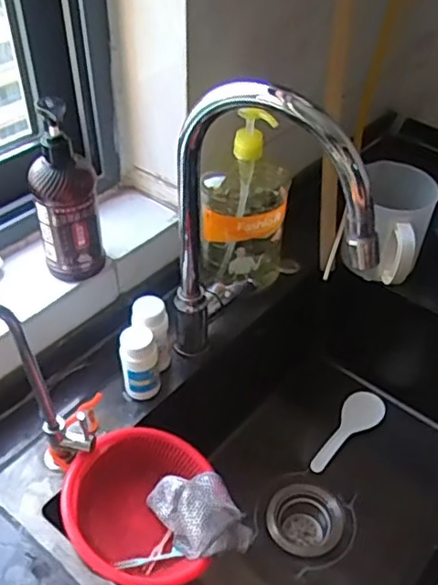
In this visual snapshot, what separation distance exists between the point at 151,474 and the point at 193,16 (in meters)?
0.78

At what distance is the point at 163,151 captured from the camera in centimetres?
81.6

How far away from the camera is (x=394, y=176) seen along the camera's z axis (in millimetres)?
905

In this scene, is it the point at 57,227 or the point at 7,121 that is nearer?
the point at 57,227

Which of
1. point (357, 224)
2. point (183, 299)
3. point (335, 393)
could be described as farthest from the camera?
point (335, 393)

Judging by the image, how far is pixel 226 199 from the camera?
763 millimetres

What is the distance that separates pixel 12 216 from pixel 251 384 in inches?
19.08

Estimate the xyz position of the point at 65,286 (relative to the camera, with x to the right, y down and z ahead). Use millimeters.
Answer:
(-186, -7, 750)

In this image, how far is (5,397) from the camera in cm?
70.1

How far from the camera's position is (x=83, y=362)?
78.1 centimetres

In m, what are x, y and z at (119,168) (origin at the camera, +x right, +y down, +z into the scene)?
(-0.139, -0.172, 0.865)

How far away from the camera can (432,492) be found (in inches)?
34.57

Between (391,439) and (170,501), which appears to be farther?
(391,439)

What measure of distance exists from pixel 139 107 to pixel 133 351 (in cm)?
32.4

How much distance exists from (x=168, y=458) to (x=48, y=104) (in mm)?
404

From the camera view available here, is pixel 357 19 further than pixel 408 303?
Yes

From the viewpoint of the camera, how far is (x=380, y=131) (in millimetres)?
1191

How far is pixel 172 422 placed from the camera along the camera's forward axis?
1.09m

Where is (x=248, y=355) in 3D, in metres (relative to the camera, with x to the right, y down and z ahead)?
(0.049, 0.105, 1.016)

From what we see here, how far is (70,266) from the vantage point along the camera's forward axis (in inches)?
29.05

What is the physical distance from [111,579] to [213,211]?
1.433ft

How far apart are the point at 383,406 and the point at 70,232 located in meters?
0.56

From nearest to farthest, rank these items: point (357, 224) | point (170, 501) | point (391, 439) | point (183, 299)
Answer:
point (357, 224) → point (170, 501) → point (183, 299) → point (391, 439)
